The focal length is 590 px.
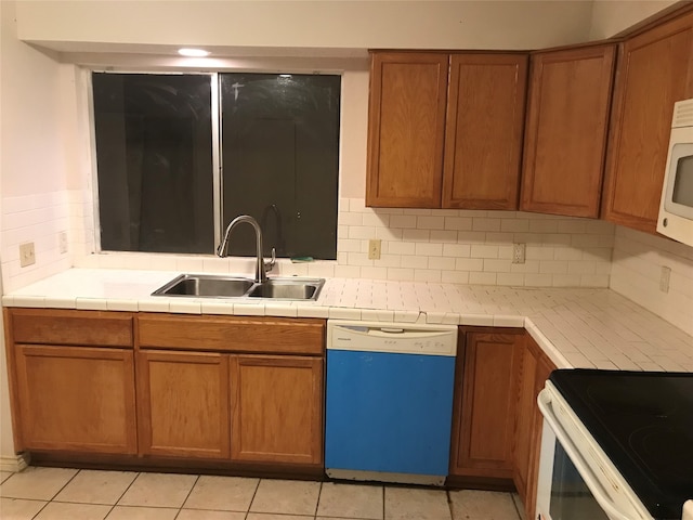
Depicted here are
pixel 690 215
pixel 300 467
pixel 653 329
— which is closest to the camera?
pixel 690 215

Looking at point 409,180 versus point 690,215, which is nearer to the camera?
point 690,215

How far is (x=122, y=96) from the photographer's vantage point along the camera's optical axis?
3.26m

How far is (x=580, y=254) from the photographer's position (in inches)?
123

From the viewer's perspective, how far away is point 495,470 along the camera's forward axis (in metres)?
2.77

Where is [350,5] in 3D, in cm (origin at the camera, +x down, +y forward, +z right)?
(-116, 271, 2)

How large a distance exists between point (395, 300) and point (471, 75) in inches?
43.4

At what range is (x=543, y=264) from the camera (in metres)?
3.16

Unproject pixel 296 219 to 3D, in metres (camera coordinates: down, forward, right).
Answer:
(-0.23, 3.31, -0.28)

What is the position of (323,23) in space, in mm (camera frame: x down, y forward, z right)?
(-1094, 2734, -108)

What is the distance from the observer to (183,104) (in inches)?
127

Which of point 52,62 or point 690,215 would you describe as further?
point 52,62

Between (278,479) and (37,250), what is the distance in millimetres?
1657

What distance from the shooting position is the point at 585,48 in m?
2.51

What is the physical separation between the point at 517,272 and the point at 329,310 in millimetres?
1128

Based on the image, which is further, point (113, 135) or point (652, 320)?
point (113, 135)

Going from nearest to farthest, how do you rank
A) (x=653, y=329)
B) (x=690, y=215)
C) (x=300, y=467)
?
1. (x=690, y=215)
2. (x=653, y=329)
3. (x=300, y=467)

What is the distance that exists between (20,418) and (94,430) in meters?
0.36

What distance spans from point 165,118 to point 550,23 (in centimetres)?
203

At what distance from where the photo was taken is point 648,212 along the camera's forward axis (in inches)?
84.9

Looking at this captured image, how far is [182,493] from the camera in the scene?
109 inches

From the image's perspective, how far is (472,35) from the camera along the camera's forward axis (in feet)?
8.87

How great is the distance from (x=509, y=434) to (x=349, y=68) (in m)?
1.98
